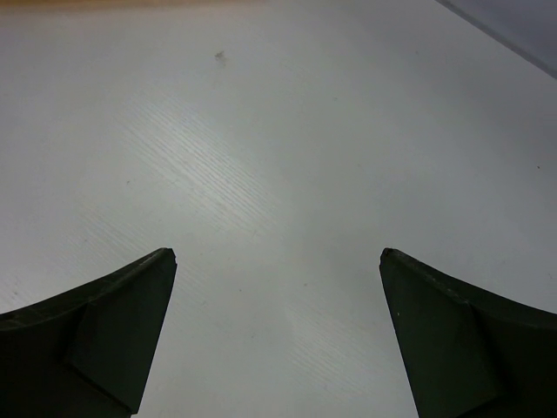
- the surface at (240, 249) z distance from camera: 34 cm
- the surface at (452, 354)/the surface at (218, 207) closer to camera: the surface at (452, 354)
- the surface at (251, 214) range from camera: 35 cm
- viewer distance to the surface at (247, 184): 35 cm
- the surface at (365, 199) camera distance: 36 cm
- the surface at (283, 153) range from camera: 37 cm
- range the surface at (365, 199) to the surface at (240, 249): 14 cm
